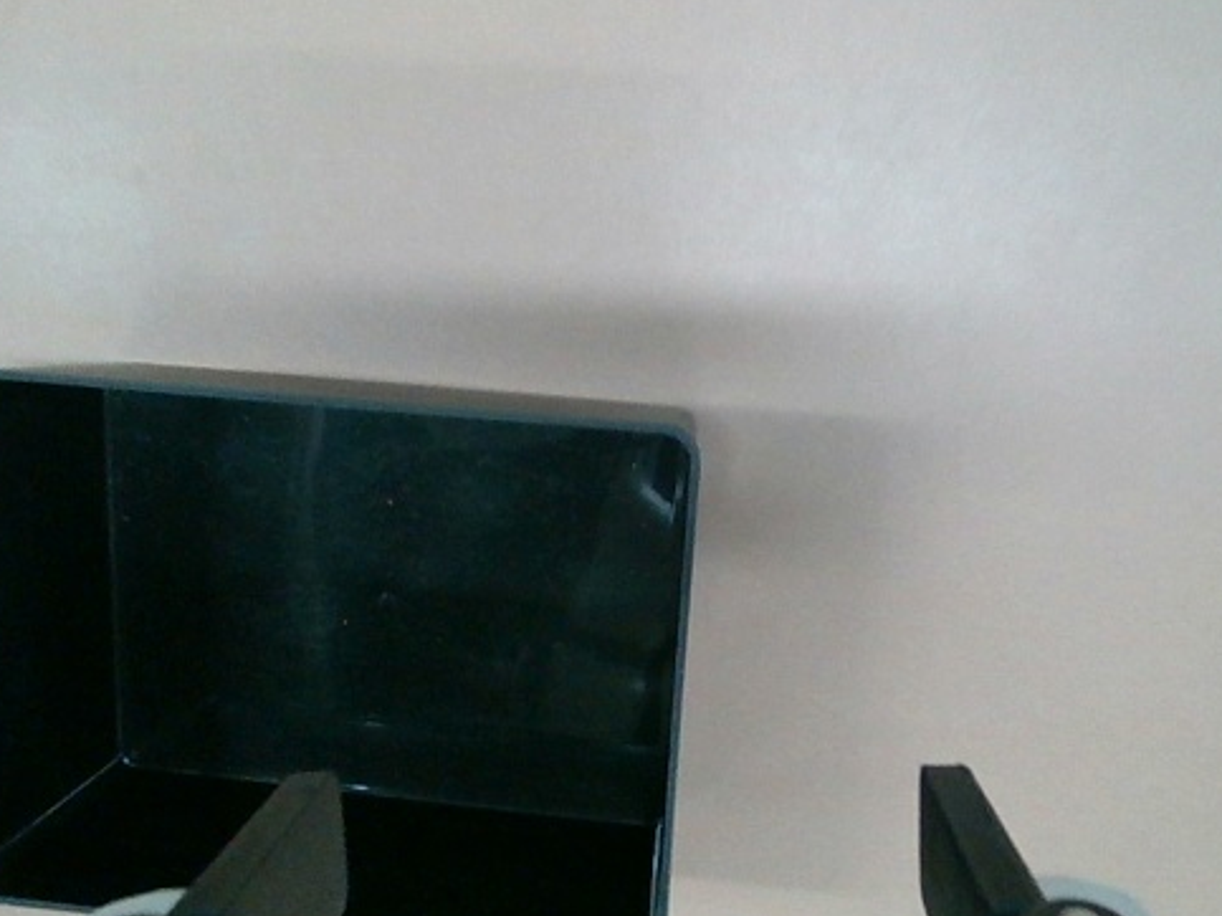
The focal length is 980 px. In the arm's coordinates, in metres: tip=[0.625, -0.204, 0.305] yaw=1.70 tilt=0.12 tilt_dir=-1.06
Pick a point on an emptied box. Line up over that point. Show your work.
Emptied box: at (221, 585)
Going straight down, the gripper lands at: (739, 446)
Error right in the picture ≈ -0.272 m
Error up in the picture ≈ -0.078 m
Picture right, in the arm's axes = (cos(yaw), sin(yaw)) = (cos(1.70), sin(1.70)) = (-0.129, 0.992)
Picture up, in the arm's axes = (-sin(yaw), cos(yaw)) = (-0.992, -0.129)
Move = error right × picture right + error up × picture up = -0.272 × (-0.129, 0.992) + (-0.078) × (-0.992, -0.129) = (0.112, -0.260) m
New position = tip + move = (0.625, -0.204) + (0.112, -0.260) = (0.737, -0.464) m
Distance to move = √(0.112² + (-0.260)²) = 0.283 m
Lined up before moving (within 0.02 m)? 0.283 ≥ 0.02, so no
